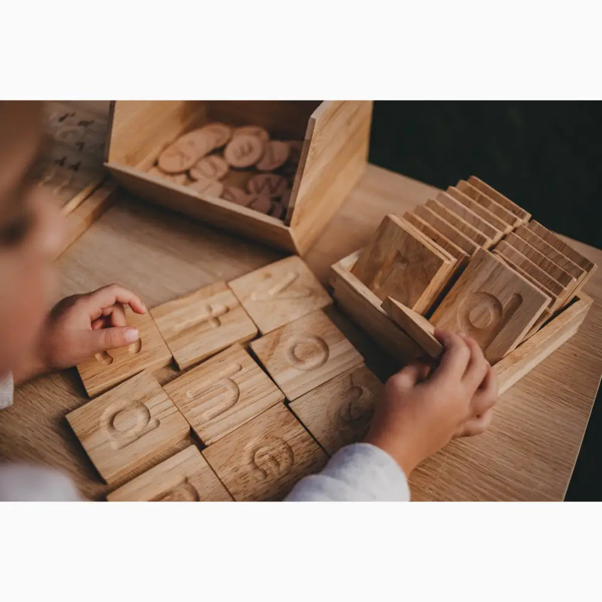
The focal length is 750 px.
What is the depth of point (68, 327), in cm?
47.9
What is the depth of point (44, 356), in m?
0.48
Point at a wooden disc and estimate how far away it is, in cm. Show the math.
Location: (244, 151)
Opposite edges: (224, 158), (264, 144)
Apparent size = √((264 − 224)² + (158 − 144)²) = 42 px
Real size ≈ 3.5 cm
Distance = focal length × real size ÷ apparent size = 750 × 3.5 ÷ 42 = 62.5 cm
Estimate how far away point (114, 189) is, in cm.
57.8
